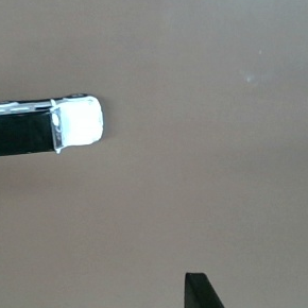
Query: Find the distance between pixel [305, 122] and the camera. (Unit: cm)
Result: around 49.5 centimetres
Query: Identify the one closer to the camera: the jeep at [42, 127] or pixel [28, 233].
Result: the jeep at [42, 127]
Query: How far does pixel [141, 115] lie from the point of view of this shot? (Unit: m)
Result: around 0.459 metres
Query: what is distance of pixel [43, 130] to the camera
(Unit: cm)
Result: around 40.2 centimetres
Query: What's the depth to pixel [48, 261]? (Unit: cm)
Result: around 49.7 centimetres
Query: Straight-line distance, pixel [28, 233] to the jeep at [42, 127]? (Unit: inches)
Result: around 5.9 inches
